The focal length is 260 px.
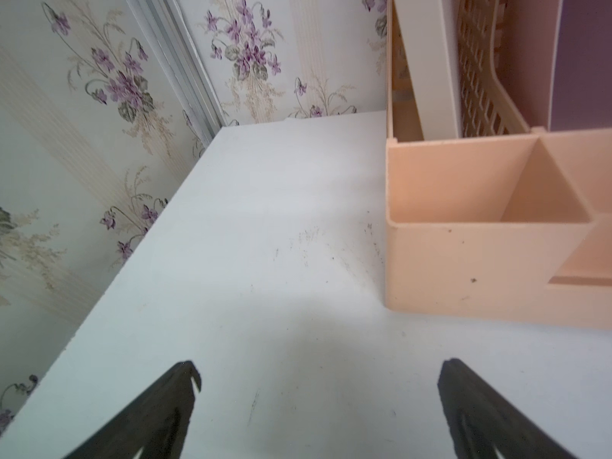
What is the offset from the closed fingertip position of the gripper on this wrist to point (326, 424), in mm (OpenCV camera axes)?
(8, 62, 62)

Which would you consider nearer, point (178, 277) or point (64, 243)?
point (178, 277)

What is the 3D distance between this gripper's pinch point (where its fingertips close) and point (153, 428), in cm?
5.2

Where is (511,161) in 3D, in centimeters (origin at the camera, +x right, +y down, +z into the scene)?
(11.8, -3.7, 14.1)

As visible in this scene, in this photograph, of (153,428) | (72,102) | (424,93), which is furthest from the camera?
(72,102)

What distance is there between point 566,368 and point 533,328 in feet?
0.075

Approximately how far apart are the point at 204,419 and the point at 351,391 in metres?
0.099

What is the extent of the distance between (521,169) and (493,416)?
0.443 ft

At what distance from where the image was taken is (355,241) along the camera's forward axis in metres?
0.241

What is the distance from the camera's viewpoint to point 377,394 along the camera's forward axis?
0.528 feet

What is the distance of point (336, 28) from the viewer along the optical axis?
14.52 inches

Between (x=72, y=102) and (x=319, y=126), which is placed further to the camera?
(x=319, y=126)

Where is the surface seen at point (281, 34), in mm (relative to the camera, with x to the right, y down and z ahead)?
(-37, -277, 389)

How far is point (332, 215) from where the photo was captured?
10.65 inches

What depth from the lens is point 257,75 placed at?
0.438 m

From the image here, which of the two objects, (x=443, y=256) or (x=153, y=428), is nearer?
(x=153, y=428)

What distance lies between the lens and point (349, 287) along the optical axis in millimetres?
212

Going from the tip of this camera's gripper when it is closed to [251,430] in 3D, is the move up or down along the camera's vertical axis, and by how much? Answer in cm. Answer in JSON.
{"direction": "down", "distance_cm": 7.0}

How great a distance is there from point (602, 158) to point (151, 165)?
19.05 inches

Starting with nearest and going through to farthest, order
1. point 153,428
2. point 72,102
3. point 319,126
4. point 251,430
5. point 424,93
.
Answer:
point 153,428 < point 424,93 < point 251,430 < point 72,102 < point 319,126

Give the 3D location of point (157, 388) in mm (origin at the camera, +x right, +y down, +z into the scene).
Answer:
(-46, 46, 83)

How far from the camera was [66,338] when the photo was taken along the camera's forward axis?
29.6cm

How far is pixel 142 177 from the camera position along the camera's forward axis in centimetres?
38.9

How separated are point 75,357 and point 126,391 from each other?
72mm

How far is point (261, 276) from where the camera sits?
9.52 inches

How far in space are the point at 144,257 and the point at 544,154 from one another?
356 mm

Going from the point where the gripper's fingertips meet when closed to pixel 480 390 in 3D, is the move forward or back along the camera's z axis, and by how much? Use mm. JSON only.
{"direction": "back", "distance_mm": 23}
